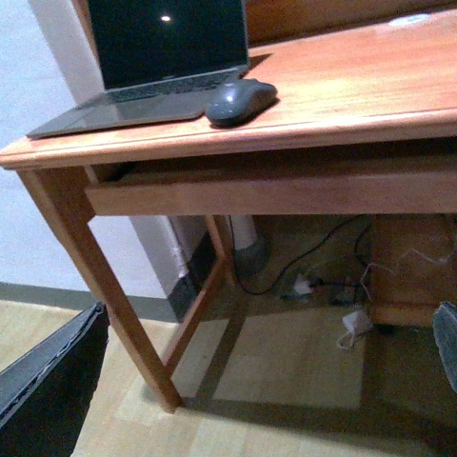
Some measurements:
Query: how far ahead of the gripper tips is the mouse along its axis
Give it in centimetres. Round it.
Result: 34
